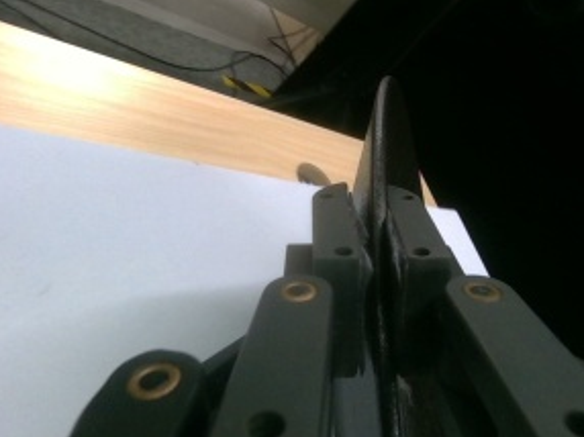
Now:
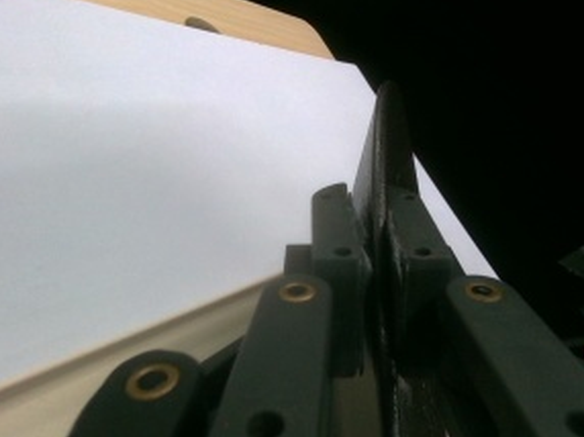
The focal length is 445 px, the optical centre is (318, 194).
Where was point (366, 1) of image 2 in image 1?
[460, 119]
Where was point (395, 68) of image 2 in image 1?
[482, 189]
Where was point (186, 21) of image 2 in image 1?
[298, 168]
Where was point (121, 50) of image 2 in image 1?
[237, 219]
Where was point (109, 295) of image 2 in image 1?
out of view
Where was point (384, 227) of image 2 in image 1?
on the gripper
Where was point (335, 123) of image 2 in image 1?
hidden
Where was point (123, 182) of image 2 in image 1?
hidden
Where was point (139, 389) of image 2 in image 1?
on the gripper
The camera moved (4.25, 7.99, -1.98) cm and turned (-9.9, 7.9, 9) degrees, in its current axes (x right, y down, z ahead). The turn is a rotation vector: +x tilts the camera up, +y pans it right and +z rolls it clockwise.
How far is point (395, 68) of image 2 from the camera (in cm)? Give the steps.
Match in image 1: (482, 189)
Lens distortion: small
Corrected for the turn = (482, 189) rotated by (9.9, -7.9, -9) degrees = (409, 93)
Parallax in y = 93 - 68 = 25 px
Pixels from centre = 93 - 194 = -101 px
Depth = (focal length * move down - pixels from centre * move ahead) / parallax = (445 * 7.99 - (-101) * (-1.98)) / 25 = (3555.55 - 199.98) / 25 = 3355.57 / 25 = 134.2 cm
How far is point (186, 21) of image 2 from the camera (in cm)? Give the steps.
Match in image 1: (298, 168)
Lens distortion: small
Corrected for the turn = (298, 168) rotated by (9.9, -7.9, -9) degrees = (224, 97)
Parallax in y = 97 - 21 = 76 px
Pixels from centre = 97 - 194 = -97 px
Depth = (focal length * move down - pixels from centre * move ahead) / parallax = (445 * 7.99 - (-97) * (-1.98)) / 76 = (3555.55 - 192.06) / 76 = 3363.49 / 76 = 44.3 cm
